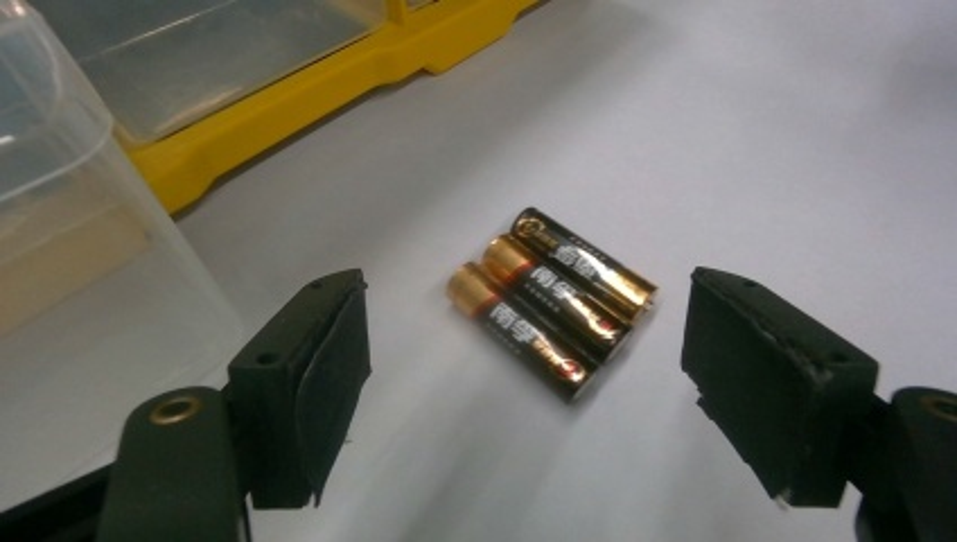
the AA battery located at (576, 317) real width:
14 mm
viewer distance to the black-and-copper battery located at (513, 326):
139 mm
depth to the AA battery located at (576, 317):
138 mm
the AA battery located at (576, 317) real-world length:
48 mm
